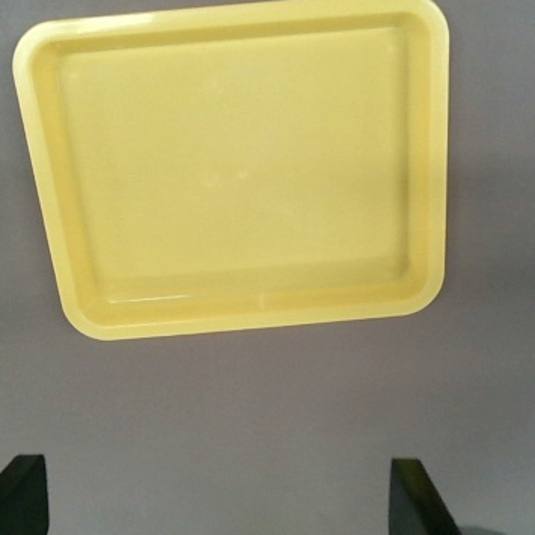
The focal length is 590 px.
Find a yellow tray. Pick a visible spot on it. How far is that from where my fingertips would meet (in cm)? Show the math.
Where the fingertips would meet: pixel (225, 472), depth ≈ 16.4 cm
Yellow tray: pixel (238, 160), depth ≈ 49.5 cm
Forward = object depth − fingertip depth = 49.5 − 16.4 = 33.1 cm
Right of the fingertips ≈ -1.1 cm
Down from the fingertips ≈ -14.4 cm
Distance = √(forward² + right² + down²) = √(33.1² + (-1.1)² + (-14.4)²) = 36.1 cm
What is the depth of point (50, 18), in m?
0.454
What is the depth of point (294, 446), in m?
0.592
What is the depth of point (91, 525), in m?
0.619
